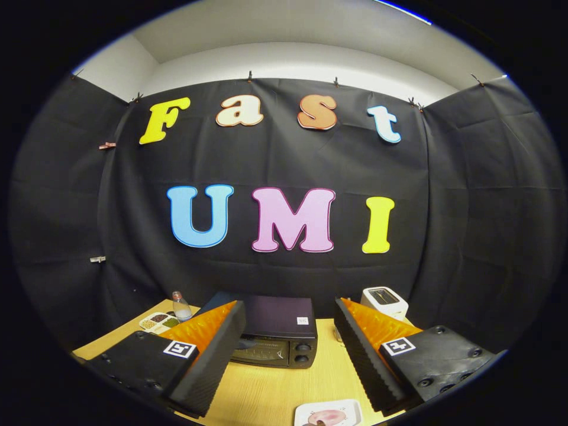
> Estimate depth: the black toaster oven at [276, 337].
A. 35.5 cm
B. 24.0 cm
A. 35.5 cm
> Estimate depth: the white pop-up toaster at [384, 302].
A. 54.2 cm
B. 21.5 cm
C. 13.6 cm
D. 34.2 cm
A. 54.2 cm
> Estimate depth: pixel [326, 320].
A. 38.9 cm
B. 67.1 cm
B. 67.1 cm
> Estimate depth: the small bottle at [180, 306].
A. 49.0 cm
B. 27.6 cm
A. 49.0 cm
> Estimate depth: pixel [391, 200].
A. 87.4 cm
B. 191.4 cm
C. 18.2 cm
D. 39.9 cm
A. 87.4 cm
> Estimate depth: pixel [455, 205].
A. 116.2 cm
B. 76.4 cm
B. 76.4 cm
